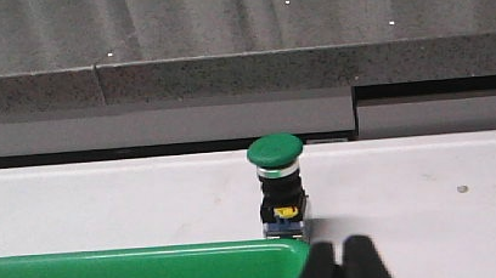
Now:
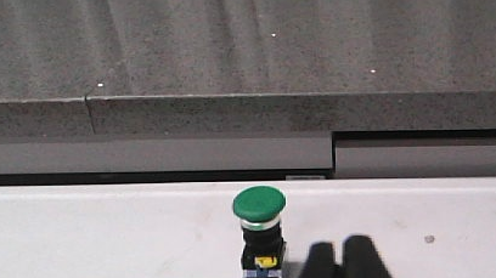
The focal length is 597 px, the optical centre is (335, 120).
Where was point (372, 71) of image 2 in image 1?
[391, 22]
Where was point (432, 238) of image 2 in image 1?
[465, 188]
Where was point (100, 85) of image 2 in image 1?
[110, 55]
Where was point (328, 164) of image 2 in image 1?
[351, 125]
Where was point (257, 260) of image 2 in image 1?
[276, 211]
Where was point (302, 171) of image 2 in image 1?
[323, 135]
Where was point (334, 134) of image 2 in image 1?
[355, 90]
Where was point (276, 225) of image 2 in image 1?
[295, 172]
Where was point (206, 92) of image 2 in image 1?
[217, 53]
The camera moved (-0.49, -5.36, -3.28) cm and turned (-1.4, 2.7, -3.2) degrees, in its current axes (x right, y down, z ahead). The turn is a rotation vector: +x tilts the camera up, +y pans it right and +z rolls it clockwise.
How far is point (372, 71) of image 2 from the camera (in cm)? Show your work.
In image 1: (391, 22)
Lens distortion: small
With the camera's turn undone = (391, 22) rotated by (1.4, -2.7, 3.2) degrees = (369, 10)
Parallax in y = 10 - 71 = -61 px
Pixels from centre = 10 - 120 = -110 px
Depth = (focal length * move down - pixels from centre * move ahead) / parallax = (597 * (-5.36) - (-110) * (-3.28)) / (-61) = (-3199.92 - 360.8) / (-61) = -3560.72 / (-61) = 58.4 cm
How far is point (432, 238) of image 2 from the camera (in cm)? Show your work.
In image 1: (465, 188)
Lens distortion: small
With the camera's turn undone = (465, 188) rotated by (1.4, -2.7, 3.2) degrees = (432, 179)
Parallax in y = 179 - 238 = -59 px
Pixels from centre = 179 - 120 = 59 px
Depth = (focal length * move down - pixels from centre * move ahead) / parallax = (597 * (-5.36) - 59 * (-3.28)) / (-59) = (-3199.92 - (-193.52)) / (-59) = -3006.4 / (-59) = 51.0 cm
